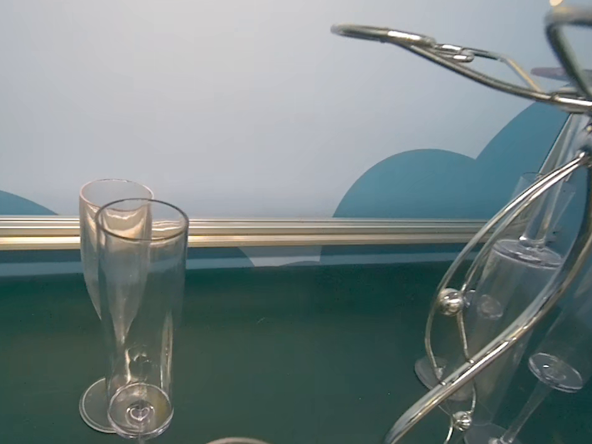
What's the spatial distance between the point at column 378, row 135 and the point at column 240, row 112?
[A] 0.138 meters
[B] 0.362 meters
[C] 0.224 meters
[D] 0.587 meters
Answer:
[C]
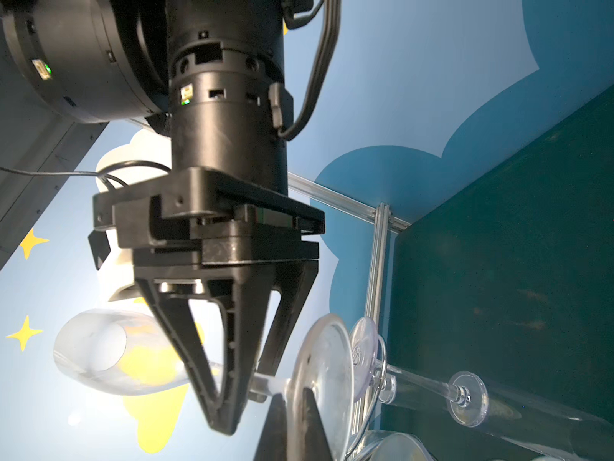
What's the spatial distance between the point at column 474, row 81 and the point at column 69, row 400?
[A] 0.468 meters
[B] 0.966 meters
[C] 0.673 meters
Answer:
[B]
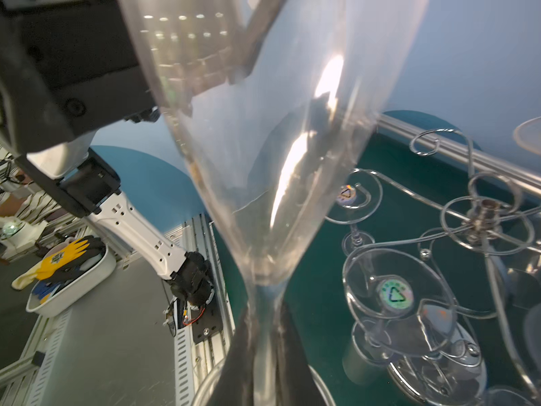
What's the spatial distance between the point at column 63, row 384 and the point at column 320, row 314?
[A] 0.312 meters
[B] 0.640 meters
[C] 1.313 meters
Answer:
[B]
